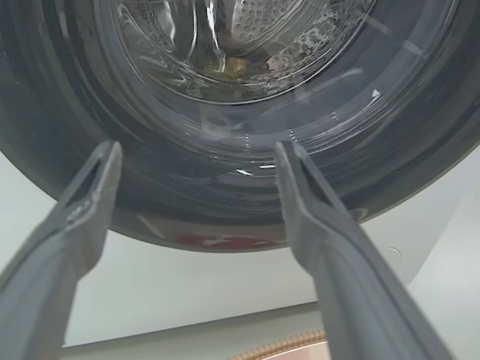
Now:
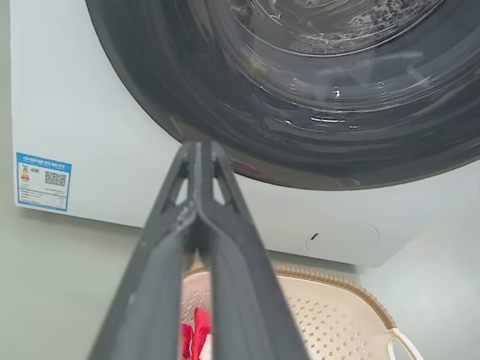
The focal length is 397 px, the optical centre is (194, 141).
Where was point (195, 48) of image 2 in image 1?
[132, 144]
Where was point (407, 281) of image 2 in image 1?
[445, 281]
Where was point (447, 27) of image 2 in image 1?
[383, 35]
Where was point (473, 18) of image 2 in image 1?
[406, 18]
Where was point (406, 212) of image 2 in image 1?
[415, 220]
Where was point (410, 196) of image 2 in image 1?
[414, 204]
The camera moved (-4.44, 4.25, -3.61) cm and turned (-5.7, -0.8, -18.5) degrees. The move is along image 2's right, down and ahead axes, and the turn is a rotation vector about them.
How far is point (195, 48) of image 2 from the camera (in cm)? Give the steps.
Match in image 1: (132, 144)
Lens distortion: small
With the camera's turn undone = (132, 144) rotated by (5.7, 0.8, 18.5) degrees = (146, 86)
Shift in x = 146 - 195 = -49 px
Pixels from centre = 146 - 194 = -48 px
Depth = (focal length · move right - pixels from centre · move ahead) / shift = (397 · (-4.44) - (-48) · (-3.61)) / (-49) = (-1762.68 - 173.28) / (-49) = -1935.96 / (-49) = 39.5 cm
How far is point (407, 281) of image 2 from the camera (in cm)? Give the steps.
Match in image 1: (445, 281)
Lens distortion: too large to triangulate
Depth ≈ 77.0 cm
